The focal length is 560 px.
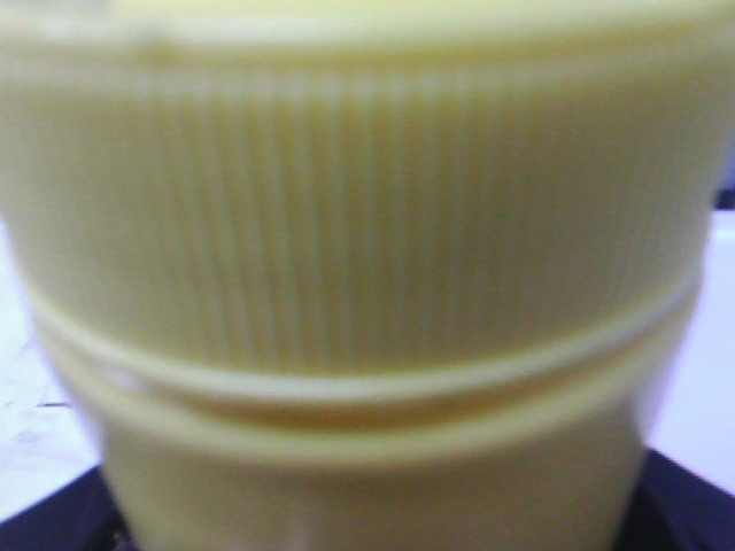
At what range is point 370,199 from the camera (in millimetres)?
99

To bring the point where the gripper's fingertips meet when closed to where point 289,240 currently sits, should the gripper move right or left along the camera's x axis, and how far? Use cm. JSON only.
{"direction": "left", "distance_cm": 1.8}

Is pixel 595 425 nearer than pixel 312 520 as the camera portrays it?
No

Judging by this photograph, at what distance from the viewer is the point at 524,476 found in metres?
0.075

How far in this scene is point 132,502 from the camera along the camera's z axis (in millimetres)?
69

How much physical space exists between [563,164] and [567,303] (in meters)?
0.044

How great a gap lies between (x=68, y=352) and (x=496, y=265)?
10.4 centimetres

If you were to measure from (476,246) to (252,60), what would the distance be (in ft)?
0.225

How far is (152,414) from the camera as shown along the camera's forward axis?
106 millimetres

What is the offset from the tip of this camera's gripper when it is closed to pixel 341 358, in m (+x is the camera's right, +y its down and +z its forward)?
(-0.008, -0.010, 0.010)

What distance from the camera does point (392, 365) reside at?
130 millimetres

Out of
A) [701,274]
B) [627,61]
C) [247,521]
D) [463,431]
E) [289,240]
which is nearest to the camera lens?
[247,521]

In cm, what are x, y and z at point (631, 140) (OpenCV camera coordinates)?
(7.6, -3.5, 16.2)

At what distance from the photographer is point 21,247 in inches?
6.52

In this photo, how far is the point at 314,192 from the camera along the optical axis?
4.55 inches

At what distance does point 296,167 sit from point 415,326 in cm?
4.4

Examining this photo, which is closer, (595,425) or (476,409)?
(476,409)

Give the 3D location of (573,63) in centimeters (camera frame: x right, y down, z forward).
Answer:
(5.6, -5.3, 15.2)

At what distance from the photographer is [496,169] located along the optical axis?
123 millimetres

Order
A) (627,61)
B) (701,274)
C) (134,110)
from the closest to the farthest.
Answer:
(134,110) < (627,61) < (701,274)

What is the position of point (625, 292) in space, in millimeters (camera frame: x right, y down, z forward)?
(87, 10, 190)

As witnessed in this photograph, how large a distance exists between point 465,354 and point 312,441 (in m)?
0.059

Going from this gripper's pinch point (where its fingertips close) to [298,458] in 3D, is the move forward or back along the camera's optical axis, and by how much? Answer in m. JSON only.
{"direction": "back", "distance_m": 0.026}

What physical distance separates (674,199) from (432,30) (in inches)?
4.43

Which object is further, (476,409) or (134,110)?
(134,110)

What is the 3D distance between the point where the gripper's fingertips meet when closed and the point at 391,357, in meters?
0.016

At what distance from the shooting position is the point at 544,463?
0.080m
